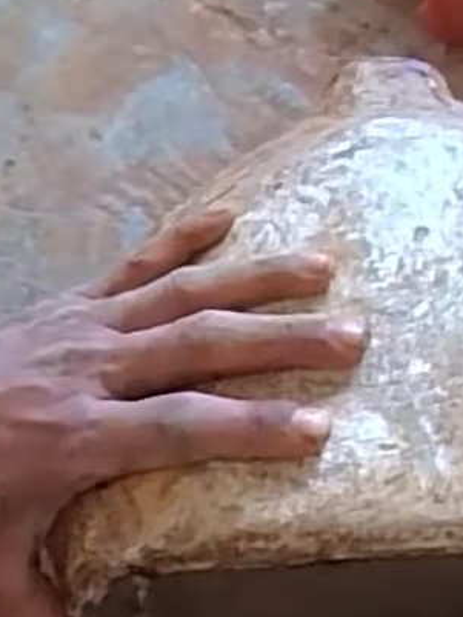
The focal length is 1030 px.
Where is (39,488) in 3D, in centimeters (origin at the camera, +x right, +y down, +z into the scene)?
(-6.3, 5.9, 36.8)

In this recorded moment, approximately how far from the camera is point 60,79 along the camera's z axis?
25.11 inches

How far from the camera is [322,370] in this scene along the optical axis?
364 millimetres

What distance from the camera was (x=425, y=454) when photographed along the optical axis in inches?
13.30

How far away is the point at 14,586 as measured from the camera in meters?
0.384

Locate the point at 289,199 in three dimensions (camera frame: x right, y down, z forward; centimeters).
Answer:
(2.4, -4.5, 42.6)

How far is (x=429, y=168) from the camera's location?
41.8 cm

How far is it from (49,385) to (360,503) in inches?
4.50

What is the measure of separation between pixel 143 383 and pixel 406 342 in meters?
0.092

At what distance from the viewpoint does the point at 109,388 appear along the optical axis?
1.211ft

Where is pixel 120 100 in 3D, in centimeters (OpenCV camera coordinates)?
(-6.7, -12.5, 62.2)

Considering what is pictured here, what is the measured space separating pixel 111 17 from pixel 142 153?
0.390 ft

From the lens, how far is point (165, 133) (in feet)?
1.975

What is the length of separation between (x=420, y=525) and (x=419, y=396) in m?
0.045

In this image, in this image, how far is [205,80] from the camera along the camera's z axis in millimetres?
620

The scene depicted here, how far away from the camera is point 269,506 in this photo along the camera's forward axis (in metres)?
0.339

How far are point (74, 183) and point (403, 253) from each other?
261mm
